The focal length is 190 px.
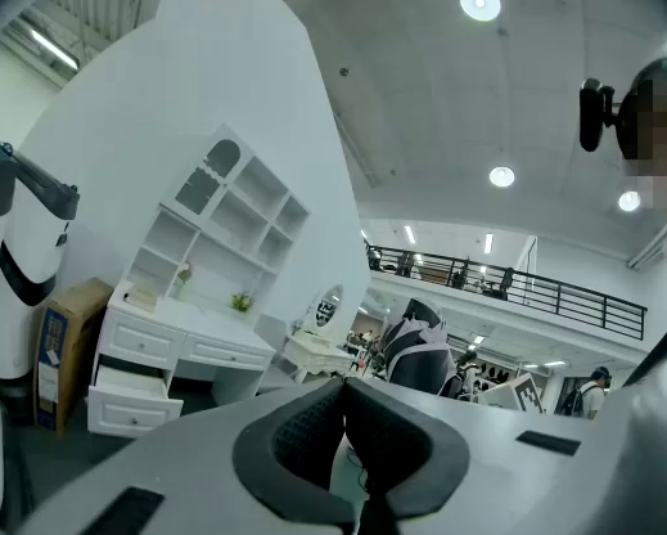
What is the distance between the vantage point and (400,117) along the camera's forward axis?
156.81 inches

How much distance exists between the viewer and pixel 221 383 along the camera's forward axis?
4.713 ft

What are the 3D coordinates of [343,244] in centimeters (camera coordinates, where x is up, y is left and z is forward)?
(31.1, -14.0, 265.4)

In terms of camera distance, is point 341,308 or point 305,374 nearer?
point 305,374

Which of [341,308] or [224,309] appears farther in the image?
[341,308]

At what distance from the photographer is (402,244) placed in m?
6.465

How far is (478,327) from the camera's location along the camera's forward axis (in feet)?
14.414

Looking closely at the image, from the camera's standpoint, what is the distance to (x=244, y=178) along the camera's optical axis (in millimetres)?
1493

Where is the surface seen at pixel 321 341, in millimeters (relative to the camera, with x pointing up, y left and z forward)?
(-953, 155, 2384)

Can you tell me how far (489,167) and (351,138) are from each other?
12.358 feet

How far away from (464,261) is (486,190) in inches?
84.77

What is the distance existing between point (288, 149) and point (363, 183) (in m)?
4.960

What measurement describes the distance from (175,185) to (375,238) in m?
6.474

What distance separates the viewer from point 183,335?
814mm

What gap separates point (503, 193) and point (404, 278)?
12.266 ft

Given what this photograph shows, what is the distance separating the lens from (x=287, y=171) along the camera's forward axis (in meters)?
1.781

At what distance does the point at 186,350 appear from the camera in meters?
0.829

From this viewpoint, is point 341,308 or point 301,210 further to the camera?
point 341,308

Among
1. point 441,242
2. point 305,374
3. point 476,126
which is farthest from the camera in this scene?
point 441,242

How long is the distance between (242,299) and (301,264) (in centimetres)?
74.8

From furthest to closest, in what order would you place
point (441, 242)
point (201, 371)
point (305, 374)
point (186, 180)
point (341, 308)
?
point (441, 242), point (341, 308), point (305, 374), point (201, 371), point (186, 180)

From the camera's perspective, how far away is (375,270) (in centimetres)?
581.0

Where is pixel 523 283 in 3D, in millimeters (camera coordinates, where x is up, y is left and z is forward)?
(-296, -4736, 3609)
